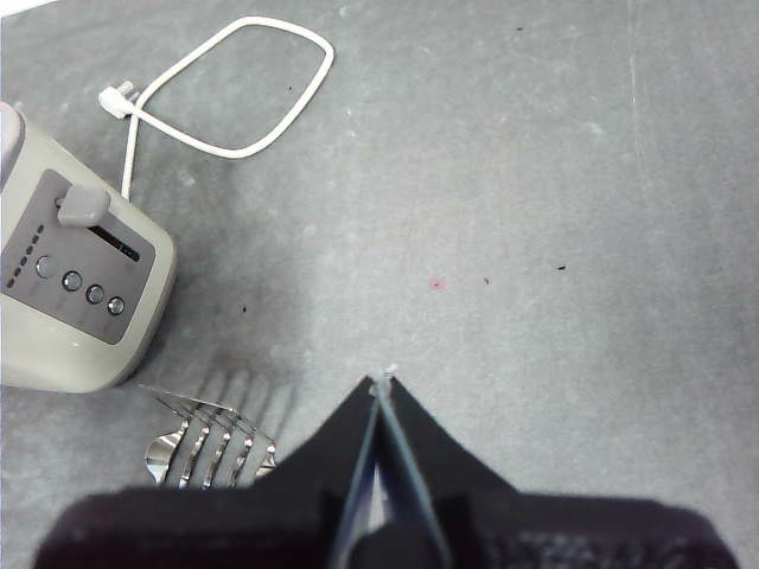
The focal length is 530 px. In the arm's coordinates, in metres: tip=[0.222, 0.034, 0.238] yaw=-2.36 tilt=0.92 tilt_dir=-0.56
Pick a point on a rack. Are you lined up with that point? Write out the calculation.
Rack: at (208, 440)
Spot straight below the gripper: (491, 504)
Offset right in the image ≈ -0.200 m
Offset up in the image ≈ 0.049 m
Image right, in the arm's axes = (cos(yaw), sin(yaw)) = (cos(-2.36), sin(-2.36)) = (-0.710, -0.704)
Image up, in the arm's axes = (-sin(yaw), cos(yaw)) = (0.704, -0.710)
Move = offset right · image right + offset up · image up = -0.200 · (-0.710, -0.704) + 0.049 · (0.704, -0.710) = (0.176, 0.106) m
Target = tip + move = (0.222, 0.034) + (0.176, 0.106) = (0.398, 0.140) m
Length of the move = √(0.176² + 0.106²) = 0.205 m
Lined up (within 0.02 m)? 0.205 ≥ 0.02, so no
